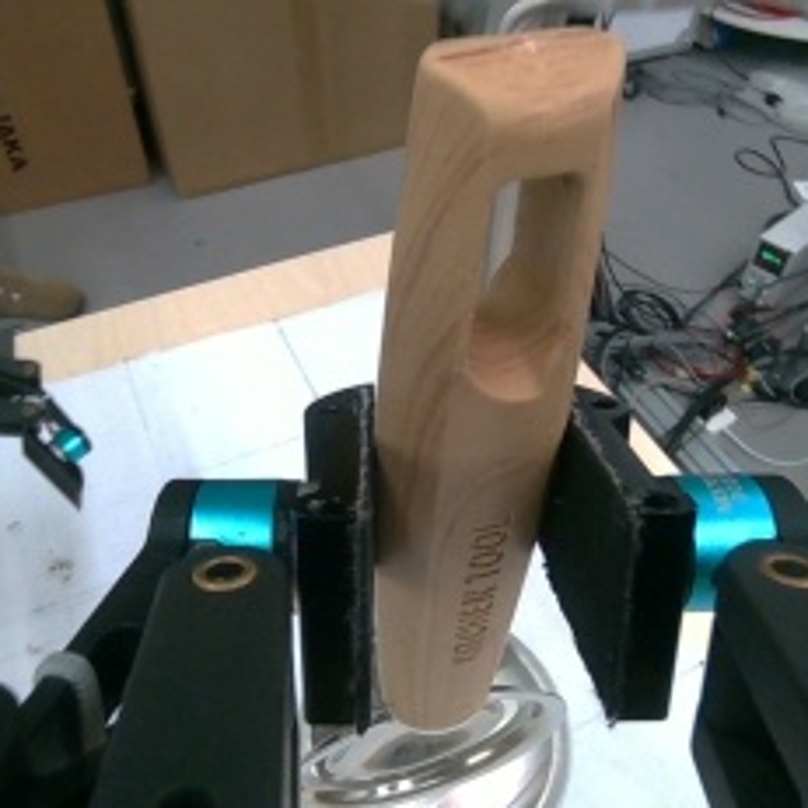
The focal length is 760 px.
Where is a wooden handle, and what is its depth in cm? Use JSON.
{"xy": [519, 96], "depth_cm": 6.6}
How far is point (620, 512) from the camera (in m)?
0.078
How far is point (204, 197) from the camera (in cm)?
192.2
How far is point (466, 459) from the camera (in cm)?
8.8
